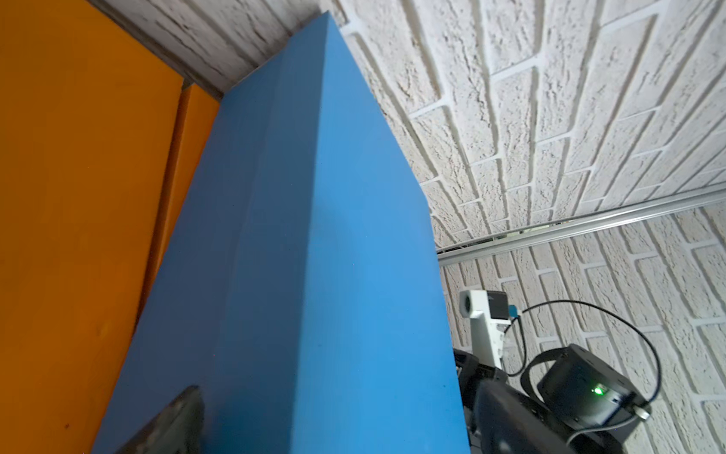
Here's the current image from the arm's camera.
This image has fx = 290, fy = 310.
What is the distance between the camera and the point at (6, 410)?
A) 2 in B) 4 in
B
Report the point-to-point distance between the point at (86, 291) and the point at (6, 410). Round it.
2 in
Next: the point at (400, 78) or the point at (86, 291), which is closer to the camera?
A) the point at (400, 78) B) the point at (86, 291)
B
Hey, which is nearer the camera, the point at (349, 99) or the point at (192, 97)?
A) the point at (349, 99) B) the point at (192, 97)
A
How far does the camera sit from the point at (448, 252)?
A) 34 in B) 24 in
A
